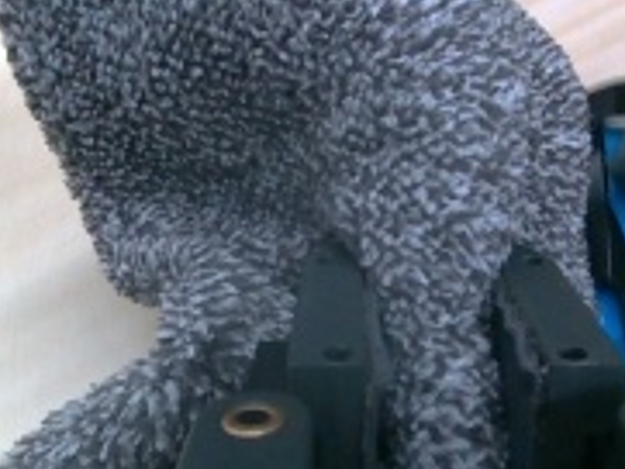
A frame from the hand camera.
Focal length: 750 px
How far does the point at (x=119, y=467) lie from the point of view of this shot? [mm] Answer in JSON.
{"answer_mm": 90}
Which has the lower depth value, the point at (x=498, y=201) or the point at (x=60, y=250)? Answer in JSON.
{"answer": "point at (x=498, y=201)"}
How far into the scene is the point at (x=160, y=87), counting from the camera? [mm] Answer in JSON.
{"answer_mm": 112}
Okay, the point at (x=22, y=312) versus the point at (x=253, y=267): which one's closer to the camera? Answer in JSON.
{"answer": "point at (x=253, y=267)"}
